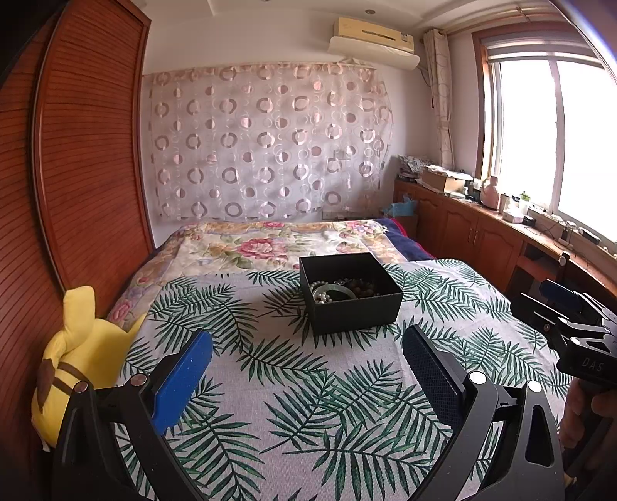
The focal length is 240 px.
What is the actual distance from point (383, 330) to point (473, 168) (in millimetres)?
2036

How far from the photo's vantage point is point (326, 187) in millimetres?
2113

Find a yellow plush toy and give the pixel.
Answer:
[81,358]

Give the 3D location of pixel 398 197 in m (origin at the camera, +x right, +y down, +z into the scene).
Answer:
(0.890, -0.647, 2.171)

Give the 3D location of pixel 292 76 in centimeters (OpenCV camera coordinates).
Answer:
(-13.9, -160.8, 157.9)

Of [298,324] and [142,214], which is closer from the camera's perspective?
[298,324]

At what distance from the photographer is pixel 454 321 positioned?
1.062ft

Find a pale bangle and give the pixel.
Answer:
(334, 293)

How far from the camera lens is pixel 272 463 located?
0.16m

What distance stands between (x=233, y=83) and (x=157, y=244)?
1.67 metres

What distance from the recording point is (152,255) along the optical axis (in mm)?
1071

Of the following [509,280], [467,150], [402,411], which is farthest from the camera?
[467,150]

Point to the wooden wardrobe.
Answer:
(77, 174)

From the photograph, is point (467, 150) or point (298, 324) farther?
point (467, 150)

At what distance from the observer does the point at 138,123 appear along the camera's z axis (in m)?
0.84

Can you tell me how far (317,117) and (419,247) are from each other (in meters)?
1.42

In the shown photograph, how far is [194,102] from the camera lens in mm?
1523

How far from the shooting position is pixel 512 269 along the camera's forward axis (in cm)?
99.0

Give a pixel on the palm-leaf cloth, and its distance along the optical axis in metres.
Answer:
[309,385], 0.241 metres

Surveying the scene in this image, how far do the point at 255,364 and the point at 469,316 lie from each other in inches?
13.73

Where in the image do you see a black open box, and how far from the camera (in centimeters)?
(357, 314), 30.3 centimeters

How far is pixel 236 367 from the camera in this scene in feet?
0.84

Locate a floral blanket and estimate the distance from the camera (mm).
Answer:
[270,243], 1274 mm
